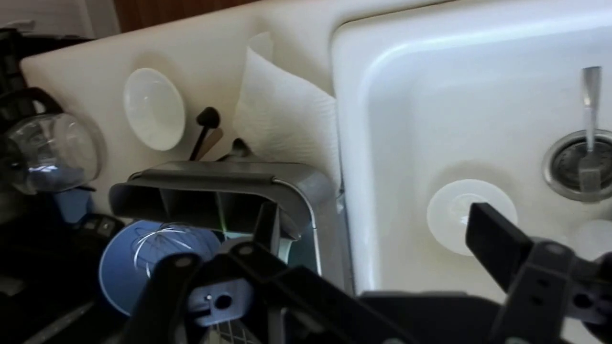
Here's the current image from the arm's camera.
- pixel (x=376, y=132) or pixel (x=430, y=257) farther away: pixel (x=430, y=257)
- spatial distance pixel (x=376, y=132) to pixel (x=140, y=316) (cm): 43
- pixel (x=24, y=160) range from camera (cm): 61
